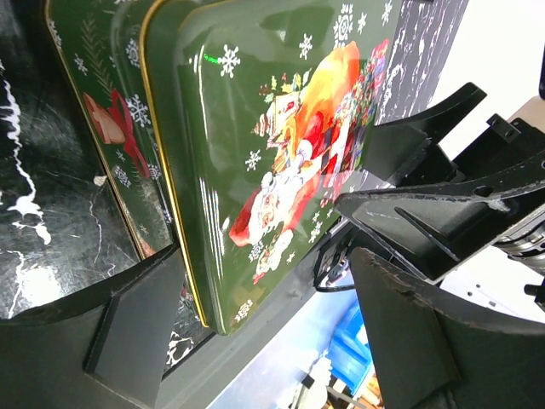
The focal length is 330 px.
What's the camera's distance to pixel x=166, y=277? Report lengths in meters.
0.11
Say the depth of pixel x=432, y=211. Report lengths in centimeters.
19
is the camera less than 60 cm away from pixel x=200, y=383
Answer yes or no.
Yes.
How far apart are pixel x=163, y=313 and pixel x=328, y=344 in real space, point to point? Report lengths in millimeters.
856
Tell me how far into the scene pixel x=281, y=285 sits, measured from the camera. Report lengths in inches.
16
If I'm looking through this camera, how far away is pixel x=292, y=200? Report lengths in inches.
7
